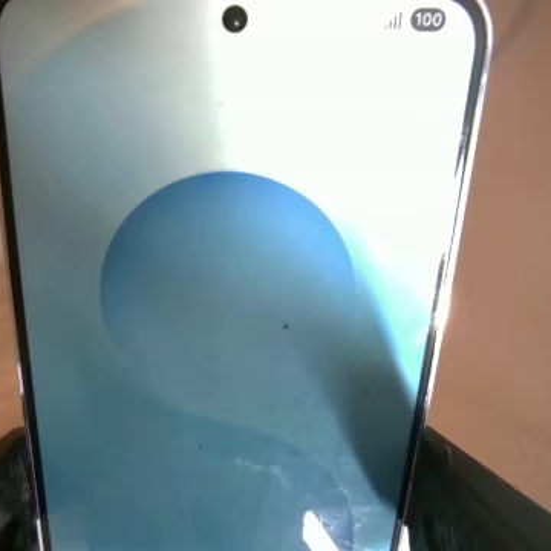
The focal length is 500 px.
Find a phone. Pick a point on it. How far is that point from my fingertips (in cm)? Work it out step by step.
Where the fingertips would meet: at (216, 452), depth: about 9.5 cm
Phone: at (236, 138), depth: about 7.5 cm
Forward = object depth - fingertip depth = 7.5 - 9.5 = -2.0 cm
Right of the fingertips: about 0.3 cm
Down from the fingertips: about -5.5 cm
Total distance = sqrt(forward^2 + right^2 + down^2) = sqrt((-2.0)^2 + 0.3^2 + (-5.5)^2) = 5.9 cm
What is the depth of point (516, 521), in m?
0.059
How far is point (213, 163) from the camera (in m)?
0.077
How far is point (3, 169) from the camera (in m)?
0.078
